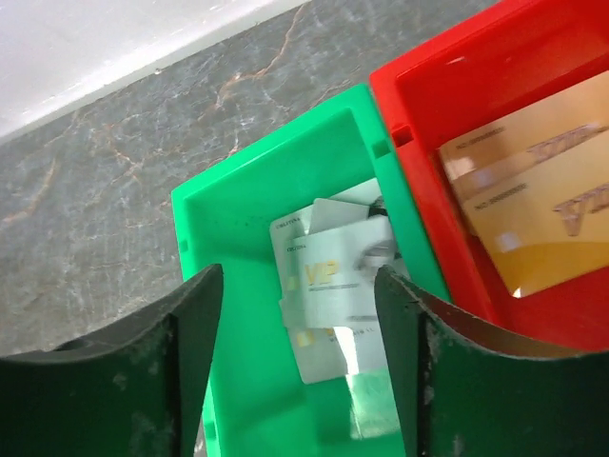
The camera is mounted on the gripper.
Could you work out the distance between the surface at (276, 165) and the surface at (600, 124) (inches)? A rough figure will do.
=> ~6 in
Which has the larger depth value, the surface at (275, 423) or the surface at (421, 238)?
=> The surface at (275, 423) is deeper.
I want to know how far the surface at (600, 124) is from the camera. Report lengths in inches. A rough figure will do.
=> Looks like 7 in.
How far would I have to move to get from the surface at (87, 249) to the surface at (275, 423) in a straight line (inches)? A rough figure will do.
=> About 11 in apart.
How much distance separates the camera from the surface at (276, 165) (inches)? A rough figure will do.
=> 8 in, roughly.
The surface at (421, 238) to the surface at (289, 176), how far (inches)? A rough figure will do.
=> About 4 in apart.
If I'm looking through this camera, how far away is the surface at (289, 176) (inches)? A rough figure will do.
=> I'd estimate 8 in.
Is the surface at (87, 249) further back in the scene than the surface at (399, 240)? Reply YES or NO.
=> YES
